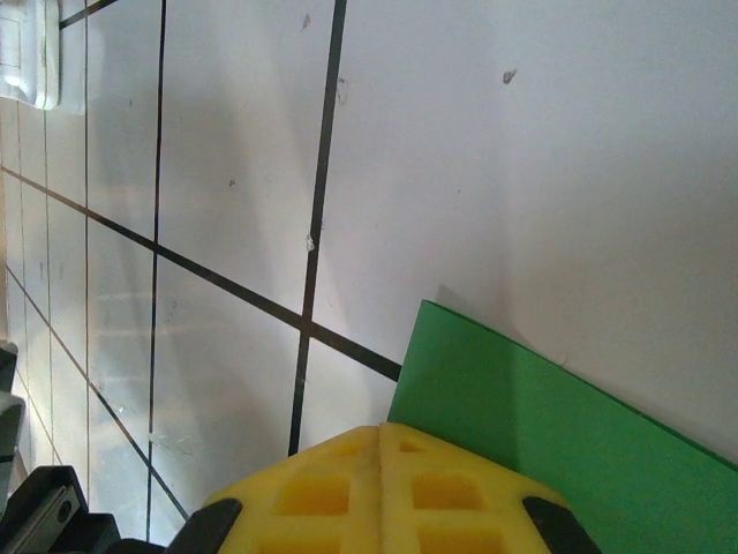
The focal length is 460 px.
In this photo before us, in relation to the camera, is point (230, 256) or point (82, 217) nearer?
point (230, 256)

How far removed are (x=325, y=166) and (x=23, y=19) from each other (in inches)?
10.51

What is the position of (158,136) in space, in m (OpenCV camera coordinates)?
(-0.080, -0.056, 0.173)

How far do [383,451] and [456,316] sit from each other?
2.6 centimetres

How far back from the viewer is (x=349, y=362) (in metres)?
0.104

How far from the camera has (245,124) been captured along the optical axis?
12.9 centimetres

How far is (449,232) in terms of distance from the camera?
8.3 cm

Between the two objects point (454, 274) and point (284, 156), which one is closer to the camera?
point (454, 274)

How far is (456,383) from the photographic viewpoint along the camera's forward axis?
0.081 meters

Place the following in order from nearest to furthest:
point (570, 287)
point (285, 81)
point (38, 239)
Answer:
point (570, 287), point (285, 81), point (38, 239)

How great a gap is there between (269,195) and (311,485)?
0.255 feet

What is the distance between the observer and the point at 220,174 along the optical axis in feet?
0.463

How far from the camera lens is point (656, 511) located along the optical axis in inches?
2.42

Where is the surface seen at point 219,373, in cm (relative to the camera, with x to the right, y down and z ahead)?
(-4.9, 3.0, 15.0)

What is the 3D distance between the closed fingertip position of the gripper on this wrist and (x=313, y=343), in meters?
0.032

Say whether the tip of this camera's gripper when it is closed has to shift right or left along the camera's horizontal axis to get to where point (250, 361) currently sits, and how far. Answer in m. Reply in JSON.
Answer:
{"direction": "left", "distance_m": 0.037}

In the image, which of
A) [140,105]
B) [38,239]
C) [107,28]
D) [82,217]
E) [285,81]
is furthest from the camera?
[38,239]

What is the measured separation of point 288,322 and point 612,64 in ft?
0.294

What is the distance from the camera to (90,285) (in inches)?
9.99

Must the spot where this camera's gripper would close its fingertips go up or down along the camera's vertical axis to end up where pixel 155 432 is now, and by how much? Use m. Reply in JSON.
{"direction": "down", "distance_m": 0.031}

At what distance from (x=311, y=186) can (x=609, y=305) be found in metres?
0.071

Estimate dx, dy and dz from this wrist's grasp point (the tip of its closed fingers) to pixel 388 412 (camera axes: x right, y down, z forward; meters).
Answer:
(0.002, -0.007, 0.004)

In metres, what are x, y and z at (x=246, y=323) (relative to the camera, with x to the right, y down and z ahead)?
(-0.036, 0.012, 0.136)

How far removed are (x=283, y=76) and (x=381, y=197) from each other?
47mm

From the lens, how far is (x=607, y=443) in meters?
0.065

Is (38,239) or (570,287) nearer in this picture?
(570,287)

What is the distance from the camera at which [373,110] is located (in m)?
0.094
